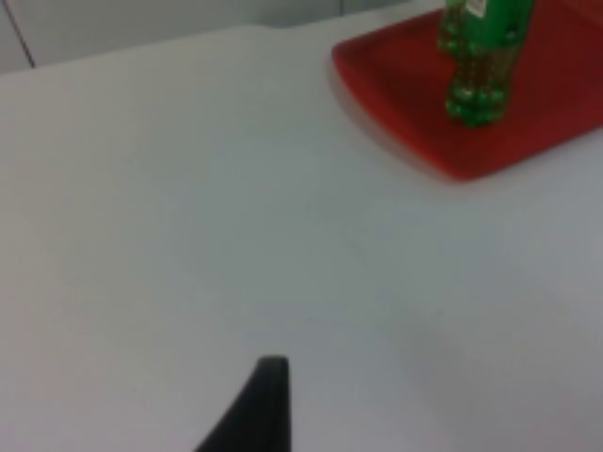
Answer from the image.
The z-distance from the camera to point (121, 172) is 0.573 metres.
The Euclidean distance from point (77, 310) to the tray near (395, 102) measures 0.380 metres.
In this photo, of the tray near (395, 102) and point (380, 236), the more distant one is the tray near (395, 102).
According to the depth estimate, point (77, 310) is 0.469 metres from the camera.
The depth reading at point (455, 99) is 0.590 metres.
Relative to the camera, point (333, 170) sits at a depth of 0.567 metres.
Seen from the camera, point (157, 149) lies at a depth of 0.593 metres.
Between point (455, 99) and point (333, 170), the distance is 0.148 metres.
